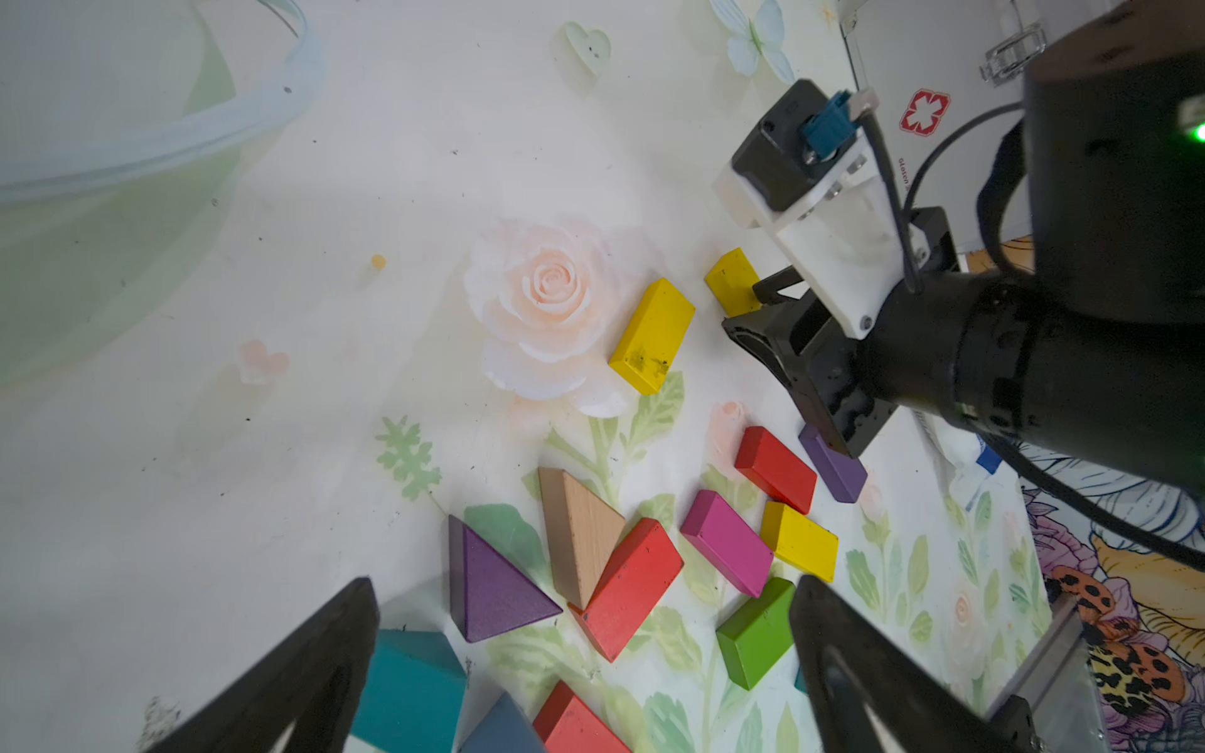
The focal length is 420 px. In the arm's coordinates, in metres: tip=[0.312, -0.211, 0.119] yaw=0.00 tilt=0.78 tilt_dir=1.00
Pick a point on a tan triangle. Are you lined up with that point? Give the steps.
Tan triangle: pixel (577, 531)
Spot straight below the gripper: (473, 521)
Gap right in the picture ~ 0.040 m
Gap up in the picture ~ -0.004 m
Picture right, in the arm's axes = (cos(yaw), sin(yaw)) = (cos(0.00), sin(0.00)) = (1.000, 0.000)
Picture up, in the arm's axes = (-sin(yaw), cos(yaw)) = (0.000, 1.000)
Move = gap right * picture right + gap up * picture up = 0.040 * (1.000, 0.000) + (-0.004) * (0.000, 1.000) = (0.040, -0.004) m
Target = tip + move = (0.312, -0.211) + (0.040, -0.004) = (0.352, -0.215) m
Distance to move = sqrt(0.040**2 + (-0.004)**2) = 0.040 m
Lined up (within 0.02 m)? 0.040 >= 0.02, so no
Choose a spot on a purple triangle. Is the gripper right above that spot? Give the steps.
Purple triangle: pixel (488, 587)
Spot straight below the gripper: (473, 521)
Gap right in the picture ~ 0.000 m
Gap up in the picture ~ -0.019 m
Picture right, in the arm's axes = (cos(yaw), sin(yaw)) = (cos(0.00), sin(0.00)) = (1.000, 0.000)
Picture up, in the arm's axes = (-sin(yaw), cos(yaw)) = (0.000, 1.000)
Move = gap right * picture right + gap up * picture up = 0.000 * (1.000, 0.000) + (-0.019) * (0.000, 1.000) = (0.000, -0.019) m
Target = tip + move = (0.312, -0.211) + (0.000, -0.019) = (0.312, -0.230) m
Distance to move = sqrt(0.000**2 + (-0.019)**2) = 0.019 m
Lined up (within 0.02 m)? 0.019 < 0.02, so yes
